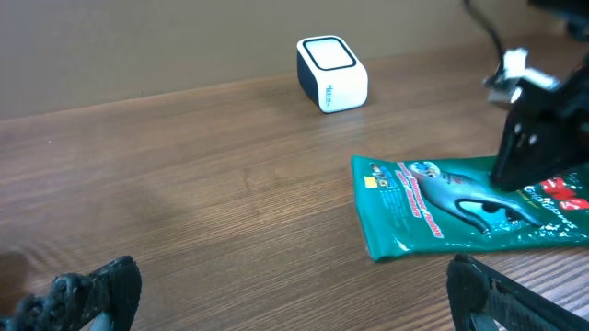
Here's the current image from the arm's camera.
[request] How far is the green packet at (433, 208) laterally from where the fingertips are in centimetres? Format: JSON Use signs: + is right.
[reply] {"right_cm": 14.1}
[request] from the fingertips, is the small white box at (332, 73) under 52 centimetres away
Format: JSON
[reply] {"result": true}
